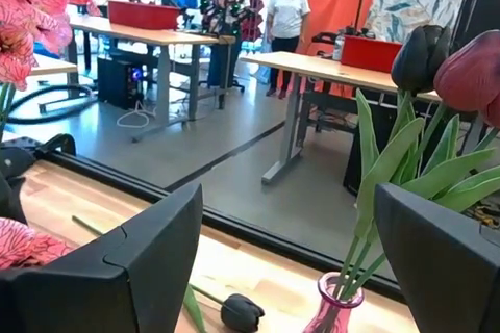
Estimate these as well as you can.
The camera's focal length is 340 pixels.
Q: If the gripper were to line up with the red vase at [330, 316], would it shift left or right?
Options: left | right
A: right
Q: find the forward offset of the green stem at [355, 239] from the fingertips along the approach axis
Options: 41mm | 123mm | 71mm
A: 123mm
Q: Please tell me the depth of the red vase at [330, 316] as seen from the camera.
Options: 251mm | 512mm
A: 251mm
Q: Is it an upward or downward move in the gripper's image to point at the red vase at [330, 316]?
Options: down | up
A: down
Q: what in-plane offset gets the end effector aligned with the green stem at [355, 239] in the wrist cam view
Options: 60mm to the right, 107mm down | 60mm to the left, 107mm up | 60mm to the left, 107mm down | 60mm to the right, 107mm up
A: 60mm to the right, 107mm down
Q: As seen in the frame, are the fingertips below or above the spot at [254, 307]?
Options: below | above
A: above
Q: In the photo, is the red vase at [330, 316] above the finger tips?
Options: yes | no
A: no
